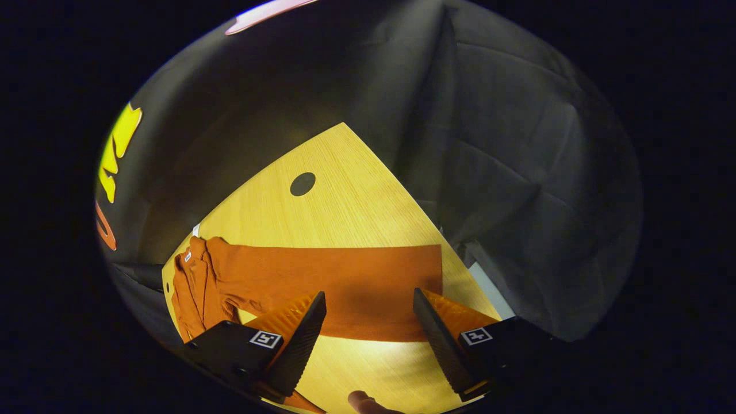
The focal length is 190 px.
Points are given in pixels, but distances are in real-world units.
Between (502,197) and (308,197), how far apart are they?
45.2cm

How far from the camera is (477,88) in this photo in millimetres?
264

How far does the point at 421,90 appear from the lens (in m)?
0.371

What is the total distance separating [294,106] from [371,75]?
7.27 inches

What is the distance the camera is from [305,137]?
1.272 ft

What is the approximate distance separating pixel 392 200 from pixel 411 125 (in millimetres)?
375

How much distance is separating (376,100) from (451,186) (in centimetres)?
39.8

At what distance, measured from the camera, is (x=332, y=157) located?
32.7 centimetres

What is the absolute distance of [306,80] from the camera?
10.24 inches

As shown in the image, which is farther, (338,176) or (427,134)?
(427,134)

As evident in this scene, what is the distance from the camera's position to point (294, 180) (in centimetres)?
32.3

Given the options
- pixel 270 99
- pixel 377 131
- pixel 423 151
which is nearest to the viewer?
pixel 270 99

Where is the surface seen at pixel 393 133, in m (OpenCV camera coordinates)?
(0.071, -0.253, 0.482)

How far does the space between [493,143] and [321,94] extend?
0.400 meters

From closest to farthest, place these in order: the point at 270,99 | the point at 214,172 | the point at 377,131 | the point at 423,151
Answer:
the point at 270,99 → the point at 214,172 → the point at 377,131 → the point at 423,151

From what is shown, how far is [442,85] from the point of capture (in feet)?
1.086

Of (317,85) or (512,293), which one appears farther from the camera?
(512,293)

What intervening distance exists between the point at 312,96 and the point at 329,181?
22.2 centimetres

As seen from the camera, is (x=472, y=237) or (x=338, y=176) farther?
(x=472, y=237)

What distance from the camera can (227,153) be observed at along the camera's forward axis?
305 mm

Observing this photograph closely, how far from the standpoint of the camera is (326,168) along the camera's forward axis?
12.34 inches

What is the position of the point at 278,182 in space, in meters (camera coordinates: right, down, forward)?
(-0.183, -0.066, 0.338)

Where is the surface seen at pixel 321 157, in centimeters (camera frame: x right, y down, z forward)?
(-9.2, -11.9, 33.7)
